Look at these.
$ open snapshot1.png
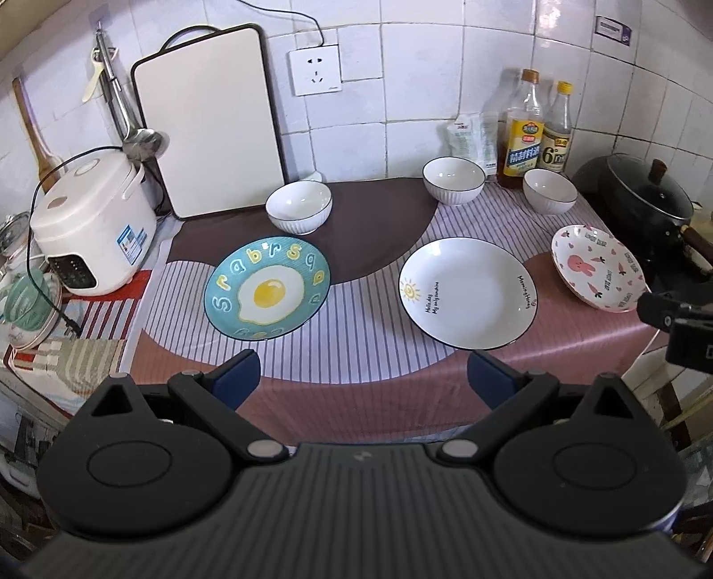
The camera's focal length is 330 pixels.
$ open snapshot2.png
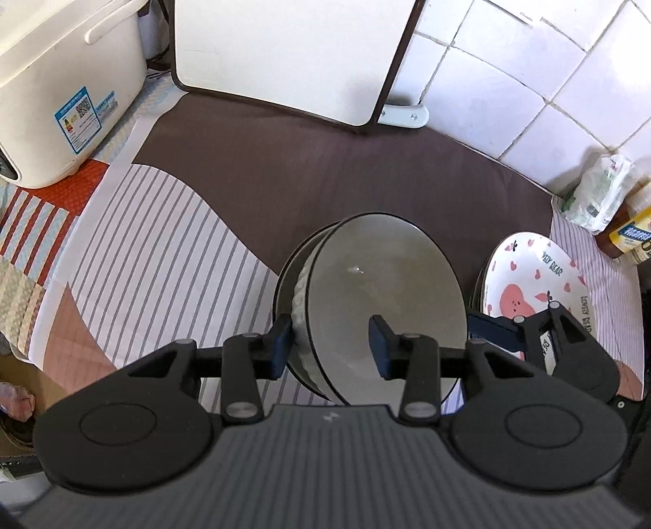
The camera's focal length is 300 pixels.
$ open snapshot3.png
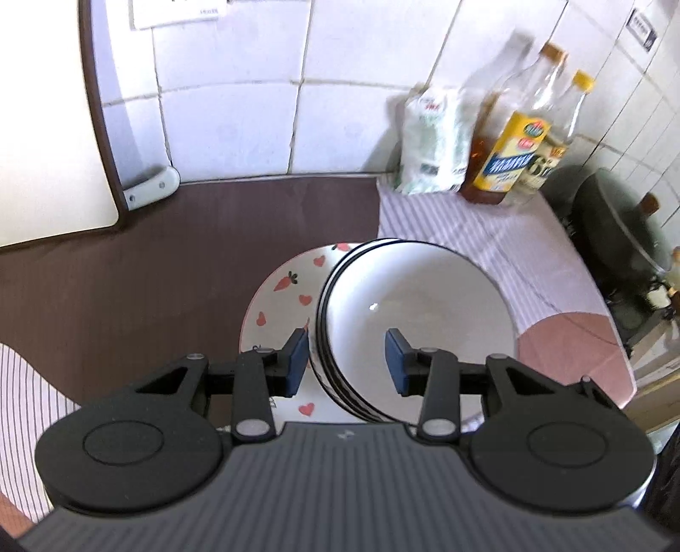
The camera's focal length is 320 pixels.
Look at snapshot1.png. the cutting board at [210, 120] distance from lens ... 45 centimeters
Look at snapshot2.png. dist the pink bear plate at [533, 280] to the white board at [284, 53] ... 35 centimeters
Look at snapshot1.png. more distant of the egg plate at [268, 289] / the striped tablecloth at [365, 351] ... the egg plate
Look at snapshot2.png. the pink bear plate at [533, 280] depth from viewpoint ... 28 centimeters
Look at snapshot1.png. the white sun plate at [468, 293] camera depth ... 45 centimeters
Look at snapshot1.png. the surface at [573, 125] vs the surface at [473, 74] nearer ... the surface at [473, 74]
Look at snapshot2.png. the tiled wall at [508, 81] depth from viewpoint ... 25 centimeters
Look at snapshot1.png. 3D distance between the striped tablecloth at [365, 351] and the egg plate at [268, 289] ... 18 centimeters
